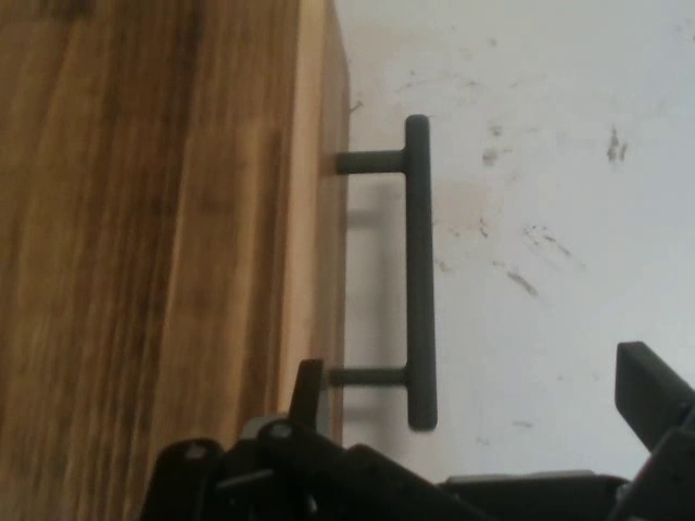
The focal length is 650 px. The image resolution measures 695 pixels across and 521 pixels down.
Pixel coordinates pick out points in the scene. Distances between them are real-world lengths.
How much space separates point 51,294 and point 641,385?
25.5cm

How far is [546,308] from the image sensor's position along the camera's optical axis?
40.5 centimetres

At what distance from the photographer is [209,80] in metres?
0.33

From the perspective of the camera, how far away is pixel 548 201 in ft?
1.41

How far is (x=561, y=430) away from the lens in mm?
379

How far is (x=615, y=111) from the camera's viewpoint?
445 millimetres

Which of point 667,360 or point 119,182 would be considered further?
point 667,360

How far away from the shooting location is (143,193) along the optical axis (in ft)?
1.03

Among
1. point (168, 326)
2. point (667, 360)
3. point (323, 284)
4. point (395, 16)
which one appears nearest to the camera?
point (168, 326)

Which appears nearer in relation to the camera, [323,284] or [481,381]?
[323,284]

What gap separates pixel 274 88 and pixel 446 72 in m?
0.19

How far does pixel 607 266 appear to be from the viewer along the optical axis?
0.41 m

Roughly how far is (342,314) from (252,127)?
0.14 m

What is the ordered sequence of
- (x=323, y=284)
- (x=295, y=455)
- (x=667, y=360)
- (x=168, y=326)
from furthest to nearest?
(x=667, y=360)
(x=323, y=284)
(x=168, y=326)
(x=295, y=455)

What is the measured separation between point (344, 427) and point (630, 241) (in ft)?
0.69

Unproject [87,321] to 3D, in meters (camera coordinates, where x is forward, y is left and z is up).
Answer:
(0.299, 0.118, -0.028)

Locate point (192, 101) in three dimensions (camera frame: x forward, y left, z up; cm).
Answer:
(32.8, 7.7, 7.9)

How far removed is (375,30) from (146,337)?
310 millimetres

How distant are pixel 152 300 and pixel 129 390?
40 millimetres

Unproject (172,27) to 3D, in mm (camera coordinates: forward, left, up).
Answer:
(346, 92, 122)

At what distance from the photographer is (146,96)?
33.4 centimetres

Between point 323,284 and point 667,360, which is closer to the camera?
point 323,284

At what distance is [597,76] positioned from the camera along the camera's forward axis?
456 millimetres
